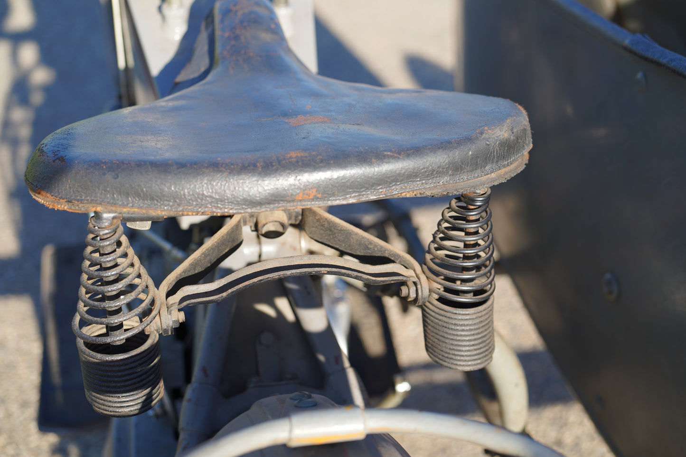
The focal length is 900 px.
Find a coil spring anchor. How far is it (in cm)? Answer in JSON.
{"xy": [117, 324], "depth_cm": 57.7}
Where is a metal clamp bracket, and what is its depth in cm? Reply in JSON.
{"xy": [314, 226], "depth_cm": 65.9}
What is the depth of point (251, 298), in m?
0.764
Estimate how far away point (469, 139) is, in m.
0.571
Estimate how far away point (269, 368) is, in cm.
72.8
